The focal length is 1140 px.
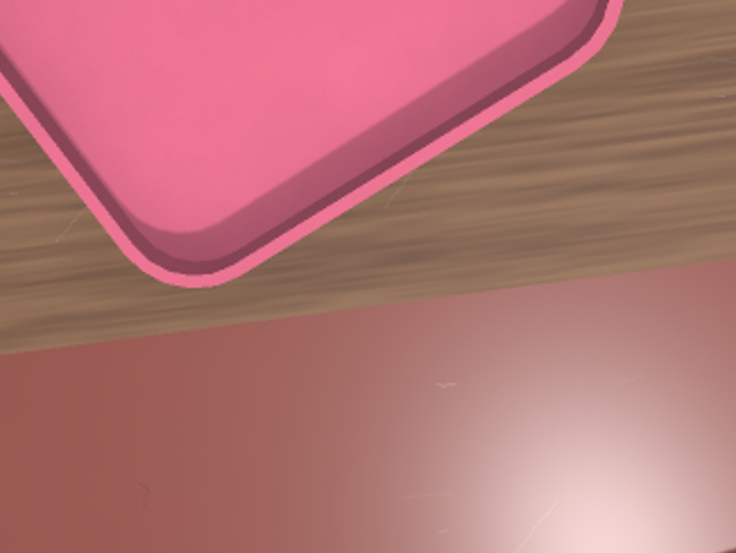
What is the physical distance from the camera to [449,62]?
1.221 feet

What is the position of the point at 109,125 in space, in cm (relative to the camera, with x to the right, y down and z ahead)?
(-8.5, -4.9, 37.6)

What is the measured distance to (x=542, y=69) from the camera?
0.366m

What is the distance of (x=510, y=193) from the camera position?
0.393 m

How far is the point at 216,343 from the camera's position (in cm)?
41.1

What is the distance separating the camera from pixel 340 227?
395mm

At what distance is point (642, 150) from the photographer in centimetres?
38.9

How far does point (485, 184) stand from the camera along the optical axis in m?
0.392

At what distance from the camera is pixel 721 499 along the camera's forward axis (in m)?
0.444

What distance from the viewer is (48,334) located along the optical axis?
1.334 feet
